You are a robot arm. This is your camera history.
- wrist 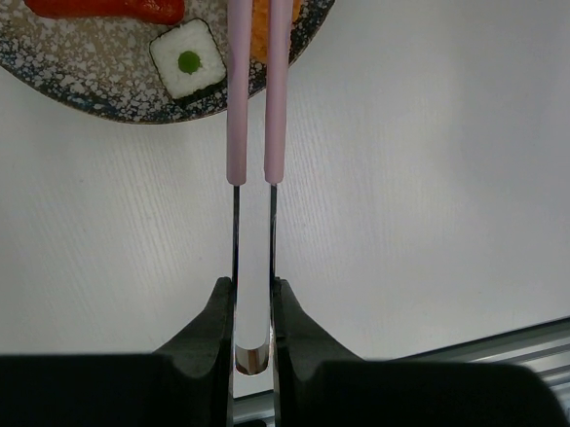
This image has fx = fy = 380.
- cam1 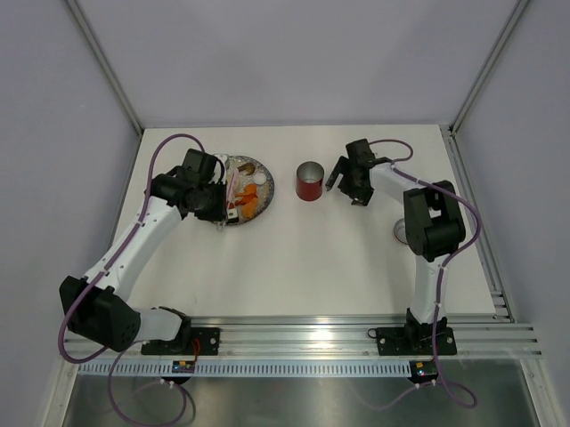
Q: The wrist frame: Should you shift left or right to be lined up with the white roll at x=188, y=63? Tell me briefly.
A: Left.
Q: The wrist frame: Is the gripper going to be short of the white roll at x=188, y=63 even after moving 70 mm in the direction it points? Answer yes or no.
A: Yes.
